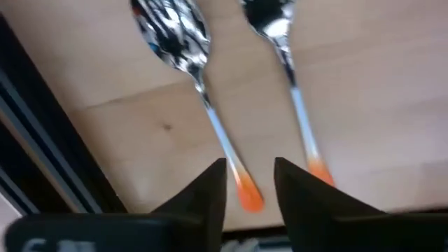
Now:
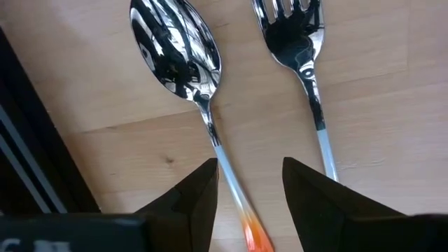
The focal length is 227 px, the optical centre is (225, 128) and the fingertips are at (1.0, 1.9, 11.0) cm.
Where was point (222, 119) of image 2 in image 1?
[213, 85]
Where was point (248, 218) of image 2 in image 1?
[239, 172]
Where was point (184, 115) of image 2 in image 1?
[178, 84]
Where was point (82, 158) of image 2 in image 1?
[88, 132]
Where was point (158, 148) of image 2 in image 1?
[157, 116]
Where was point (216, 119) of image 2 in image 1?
[207, 86]
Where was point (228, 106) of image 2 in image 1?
[217, 74]
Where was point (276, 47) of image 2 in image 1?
[255, 20]
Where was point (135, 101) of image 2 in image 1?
[132, 75]
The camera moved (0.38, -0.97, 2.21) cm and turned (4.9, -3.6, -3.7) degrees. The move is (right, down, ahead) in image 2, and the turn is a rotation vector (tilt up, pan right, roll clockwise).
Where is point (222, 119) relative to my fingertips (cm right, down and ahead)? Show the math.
Same point in image 1: (213, 85)
Lens distortion: small
Corrected for the turn = (213, 85) rotated by (-4.9, 3.6, 3.7) degrees = (229, 105)
Disparity in y = 105 − 119 = -14 px
Pixels from centre = 105 − 128 = -23 px
Depth = (focal length × move down − pixels from centre × move ahead) / disparity = (227 × (-0.97) − (-23) × 2.21) / (-14) = (-220.19 − (-50.83)) / (-14) = -169.36 / (-14) = 12.1 cm
Right of the camera = (x − centre x) × depth / focal length = (222 − 225) × 12.1 / 227 = -0.2 cm
Down from the camera = (y − centre y) × depth / focal length = (119 − 128) × 12.1 / 227 = -0.5 cm
From the fingertips = (right, down, depth) − fingertips = (-0.2, -0.5, 12.1) − (1.0, 1.9, 11.0) = (-1.2, -2.4, 1.1) cm
Is that point where the fingertips would close? no
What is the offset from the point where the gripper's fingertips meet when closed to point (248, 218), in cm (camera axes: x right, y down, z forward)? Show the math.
Same point in image 1: (239, 172)
Lens distortion: small
Corrected for the turn = (239, 172) rotated by (-4.9, 3.6, 3.7) degrees = (250, 194)
Disparity in y = 194 − 218 = -24 px
Pixels from centre = 194 − 128 = 66 px
Depth = (focal length × move down − pixels from centre × move ahead) / disparity = (227 × (-0.97) − 66 × 2.21) / (-24) = (-220.19 − 145.86) / (-24) = -366.05 / (-24) = 15.3 cm
Right of the camera = (x − centre x) × depth / focal length = (248 − 225) × 15.3 / 227 = 1.6 cm
Down from the camera = (y − centre y) × depth / focal length = (218 − 128) × 15.3 / 227 = 6.1 cm
From the fingertips = (right, down, depth) − fingertips = (1.6, 6.1, 15.3) − (1.0, 1.9, 11.0) = (0.6, 4.2, 4.3) cm
Is that point where the fingertips would close? no
